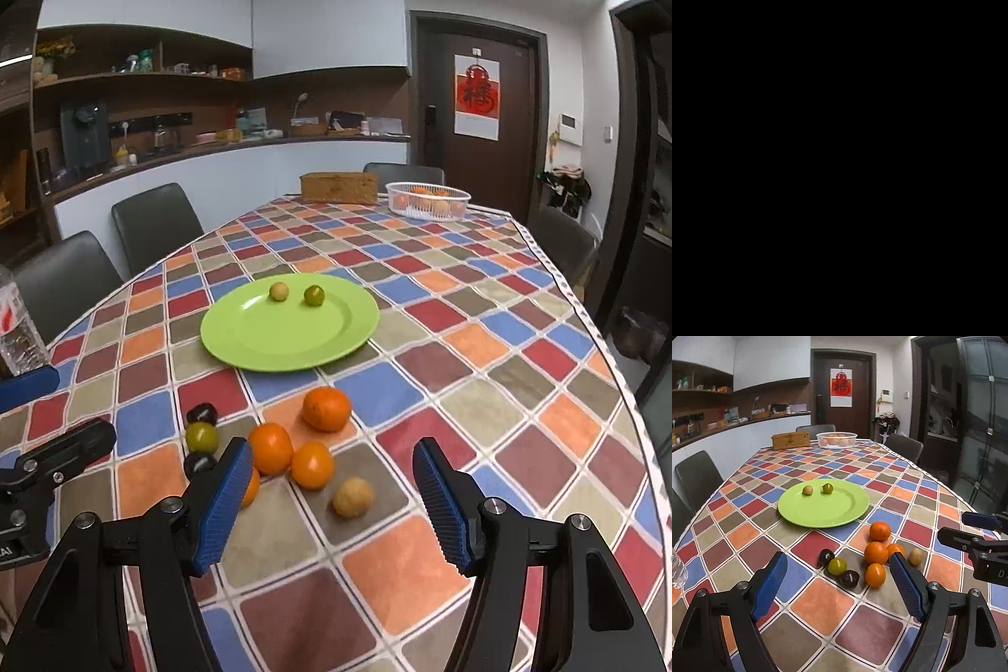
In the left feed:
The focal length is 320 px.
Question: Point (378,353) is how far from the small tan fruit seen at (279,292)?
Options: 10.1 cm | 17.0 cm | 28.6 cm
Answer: 17.0 cm

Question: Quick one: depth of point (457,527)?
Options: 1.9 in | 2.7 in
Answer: 2.7 in

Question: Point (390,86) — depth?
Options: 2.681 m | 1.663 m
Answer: 1.663 m

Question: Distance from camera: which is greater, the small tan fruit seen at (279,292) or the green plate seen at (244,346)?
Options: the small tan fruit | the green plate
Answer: the small tan fruit

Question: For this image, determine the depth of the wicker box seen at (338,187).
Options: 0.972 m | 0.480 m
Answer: 0.972 m

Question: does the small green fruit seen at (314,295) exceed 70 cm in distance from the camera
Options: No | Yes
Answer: No

